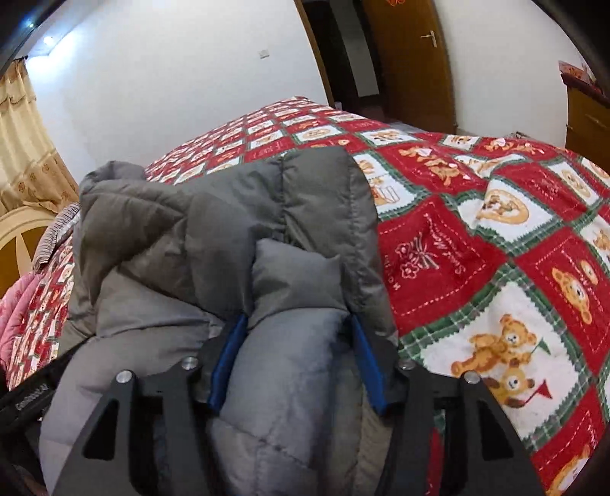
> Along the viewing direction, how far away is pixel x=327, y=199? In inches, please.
It's roughly 4.7 inches from the lens.
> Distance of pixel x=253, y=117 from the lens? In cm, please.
Roughly 80.2 centimeters.
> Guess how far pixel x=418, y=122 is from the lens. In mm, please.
Depth: 1871 millimeters.
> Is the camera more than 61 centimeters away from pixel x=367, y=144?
No.
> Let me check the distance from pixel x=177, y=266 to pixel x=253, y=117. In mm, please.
~909 millimeters
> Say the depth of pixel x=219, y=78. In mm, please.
I'd estimate 1497 millimeters.
